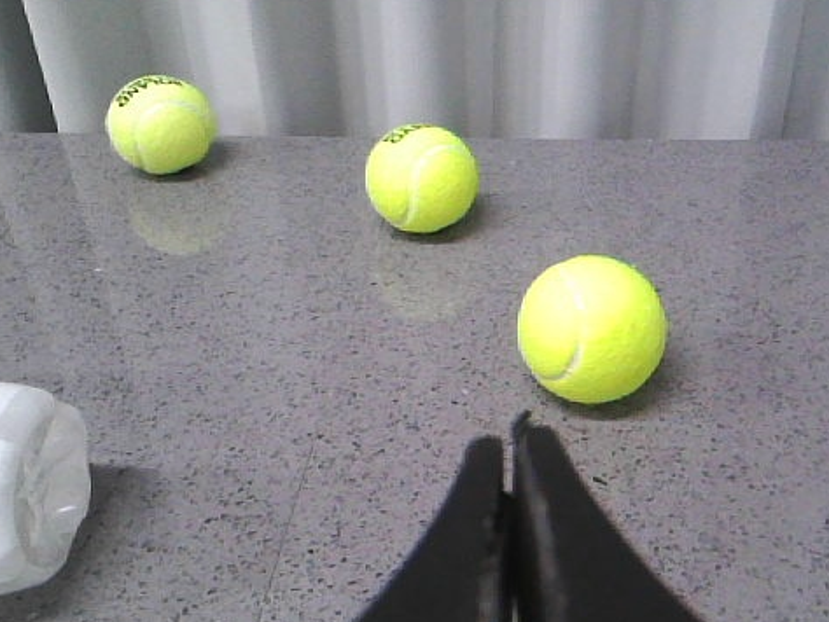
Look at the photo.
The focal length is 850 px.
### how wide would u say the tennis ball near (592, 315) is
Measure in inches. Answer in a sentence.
Measured across, the tennis ball near (592, 315) comes to 2.6 inches.

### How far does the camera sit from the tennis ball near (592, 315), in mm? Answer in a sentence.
The tennis ball near (592, 315) sits 364 millimeters from the camera.

